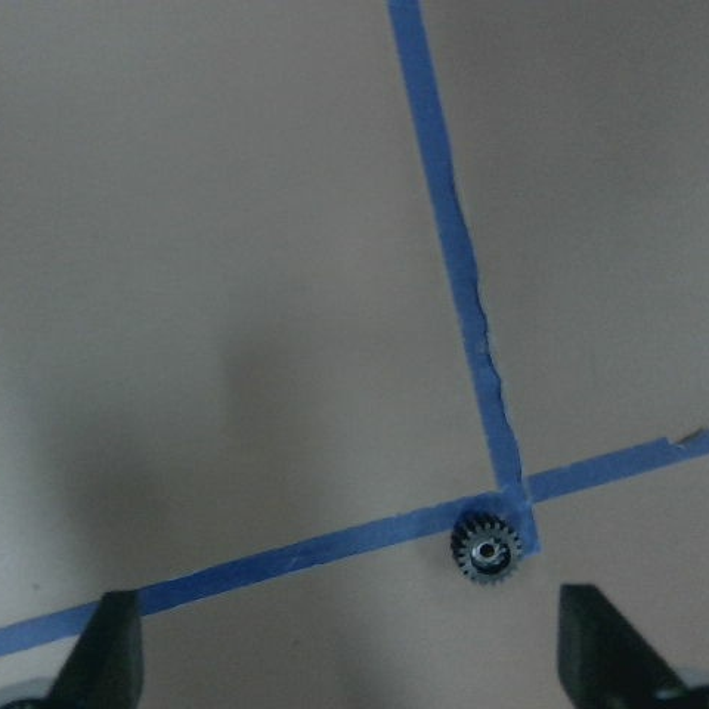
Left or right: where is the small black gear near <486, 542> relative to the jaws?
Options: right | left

right

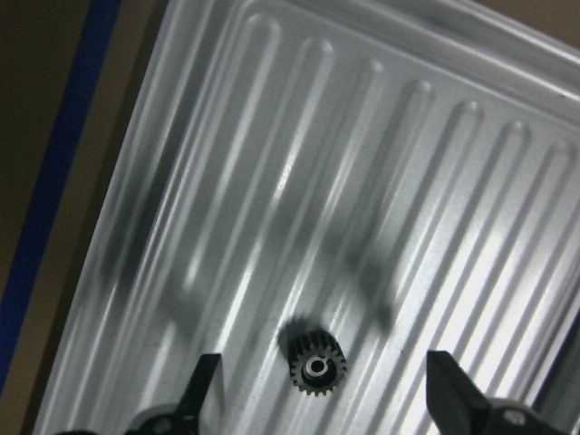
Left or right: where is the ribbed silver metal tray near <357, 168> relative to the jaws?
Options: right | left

right

